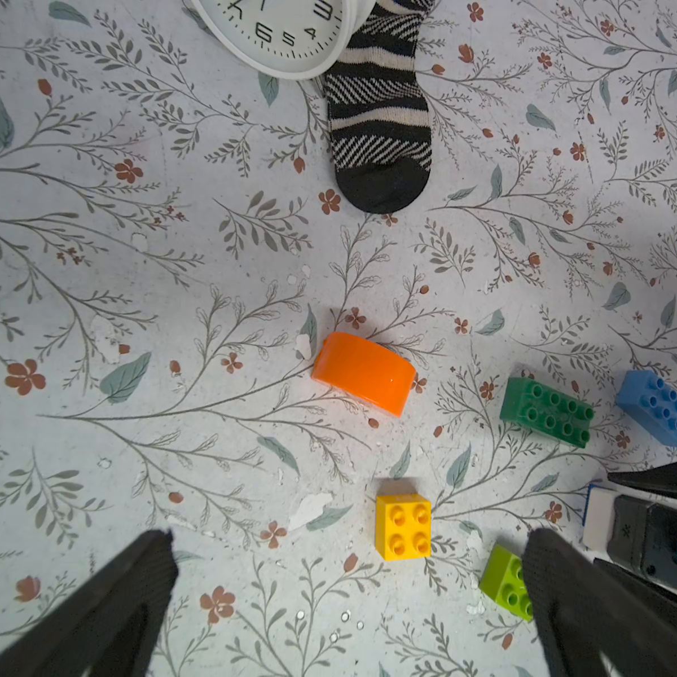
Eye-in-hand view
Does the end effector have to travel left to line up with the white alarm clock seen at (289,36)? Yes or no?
Yes.
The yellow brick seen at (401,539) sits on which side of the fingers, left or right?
Should be right.
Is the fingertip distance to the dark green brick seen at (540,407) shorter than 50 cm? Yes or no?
Yes.
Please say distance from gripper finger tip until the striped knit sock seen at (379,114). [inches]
The fingertips are 10.4 in from the striped knit sock seen at (379,114).
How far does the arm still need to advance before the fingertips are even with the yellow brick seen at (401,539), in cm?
Close to 9.4 cm.
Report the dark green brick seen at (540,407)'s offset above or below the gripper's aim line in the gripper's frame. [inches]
In the gripper's frame, the vertical correction needed to align with the dark green brick seen at (540,407) is 3.1 in down.
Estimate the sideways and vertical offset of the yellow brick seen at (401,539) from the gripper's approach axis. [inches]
The sideways and vertical offset from the gripper's axis to the yellow brick seen at (401,539) is 1.1 in right and 4.9 in down.
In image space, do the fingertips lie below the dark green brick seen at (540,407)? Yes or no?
Yes.
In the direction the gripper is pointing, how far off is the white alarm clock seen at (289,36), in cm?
22.6 cm along the approach axis.
